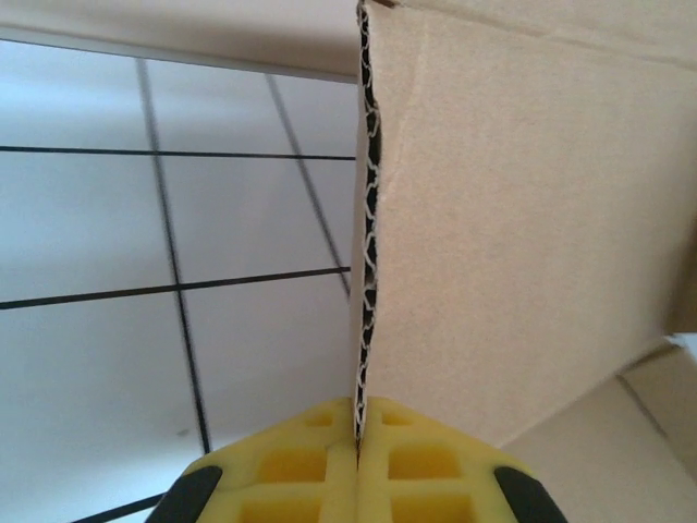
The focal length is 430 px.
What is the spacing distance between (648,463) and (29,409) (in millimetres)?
360

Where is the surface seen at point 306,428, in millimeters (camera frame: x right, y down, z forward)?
(-7, 29, 76)

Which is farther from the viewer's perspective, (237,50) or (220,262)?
(237,50)

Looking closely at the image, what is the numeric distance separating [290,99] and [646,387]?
35.2 cm

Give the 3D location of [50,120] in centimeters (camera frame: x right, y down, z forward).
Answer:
(-18.1, -8.8, 26.1)

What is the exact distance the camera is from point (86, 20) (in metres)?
0.32

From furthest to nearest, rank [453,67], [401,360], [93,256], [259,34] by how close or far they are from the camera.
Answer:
[259,34], [93,256], [401,360], [453,67]

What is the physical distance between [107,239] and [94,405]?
0.09m

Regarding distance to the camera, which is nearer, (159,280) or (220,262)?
(159,280)

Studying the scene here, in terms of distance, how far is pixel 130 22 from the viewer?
0.33m

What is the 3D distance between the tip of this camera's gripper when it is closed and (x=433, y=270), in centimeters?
5.0

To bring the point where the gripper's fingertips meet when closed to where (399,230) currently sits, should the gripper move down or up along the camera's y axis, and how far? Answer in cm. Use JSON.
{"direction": "up", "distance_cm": 4.3}

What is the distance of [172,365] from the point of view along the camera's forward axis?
21.0cm

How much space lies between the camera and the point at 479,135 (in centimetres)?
11.9

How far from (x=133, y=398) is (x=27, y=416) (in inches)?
1.56

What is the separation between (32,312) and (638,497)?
14.19 inches

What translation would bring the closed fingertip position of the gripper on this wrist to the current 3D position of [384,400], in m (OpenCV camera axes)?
(0.007, -0.006, -0.004)

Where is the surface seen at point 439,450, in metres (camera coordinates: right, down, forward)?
(0.015, 0.031, 0.071)

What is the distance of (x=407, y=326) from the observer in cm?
12.5

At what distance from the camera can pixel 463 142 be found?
11.6cm

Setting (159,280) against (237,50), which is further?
(237,50)

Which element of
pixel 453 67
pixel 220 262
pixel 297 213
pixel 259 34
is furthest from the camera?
pixel 259 34

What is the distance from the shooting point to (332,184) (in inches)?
12.65

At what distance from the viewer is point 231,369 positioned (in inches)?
8.65

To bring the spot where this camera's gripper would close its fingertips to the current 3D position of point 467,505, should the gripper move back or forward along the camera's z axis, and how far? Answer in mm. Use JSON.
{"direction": "back", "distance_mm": 36}

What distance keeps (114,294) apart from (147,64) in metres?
0.20

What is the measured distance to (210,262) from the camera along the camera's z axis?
0.25 metres
